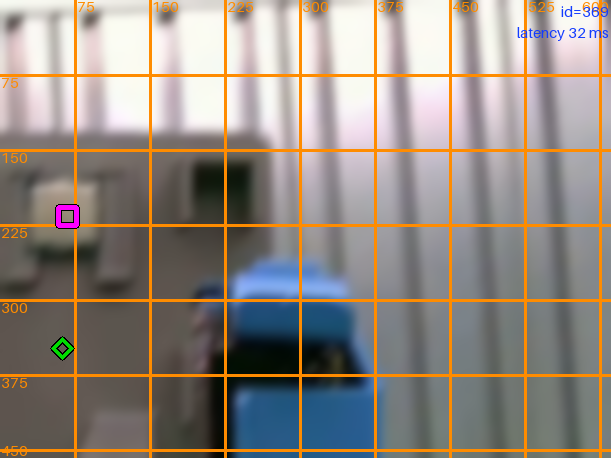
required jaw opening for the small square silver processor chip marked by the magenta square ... 3 cm.
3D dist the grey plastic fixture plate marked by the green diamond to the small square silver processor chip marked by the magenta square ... 7 cm.
